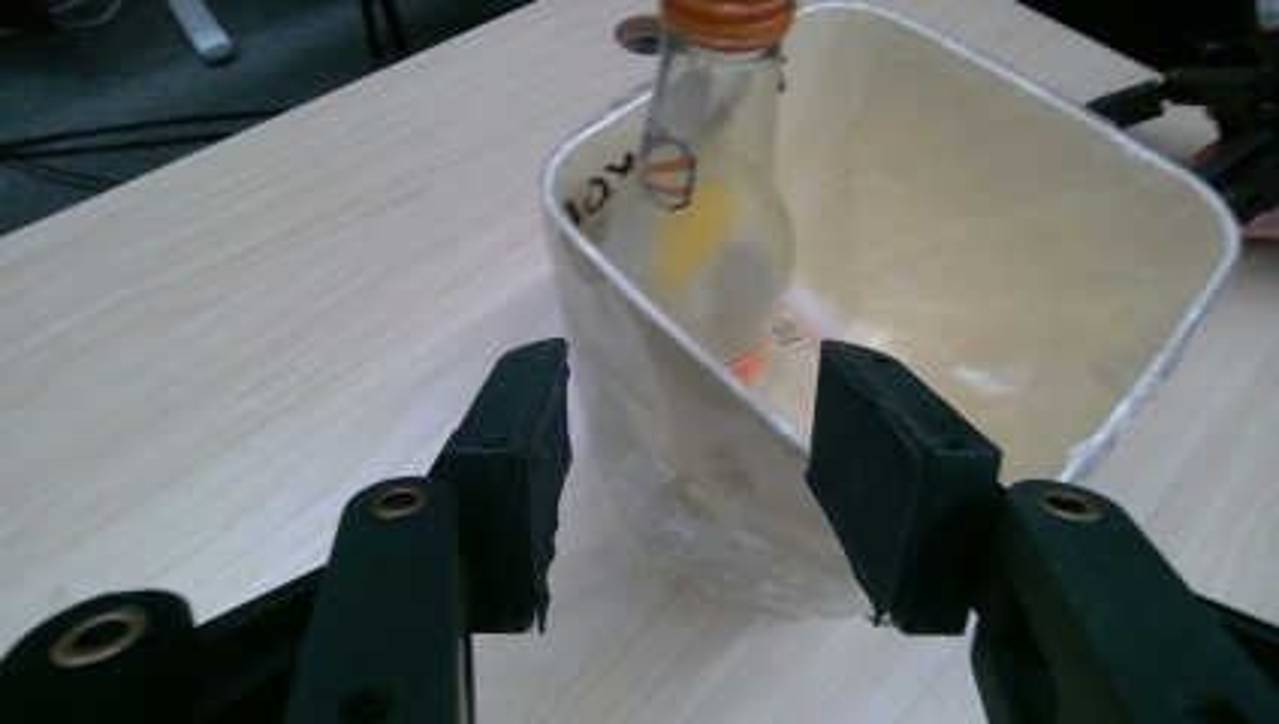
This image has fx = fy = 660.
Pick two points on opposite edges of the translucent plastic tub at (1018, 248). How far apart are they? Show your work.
Actual span ≈ 19.8 cm
Edges: (686, 571), (979, 57)
Span in the image = √((979 − 686)² + (571 − 57)²) = 592 px
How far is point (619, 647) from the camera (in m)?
0.26
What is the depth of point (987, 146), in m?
0.23
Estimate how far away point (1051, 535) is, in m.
0.06
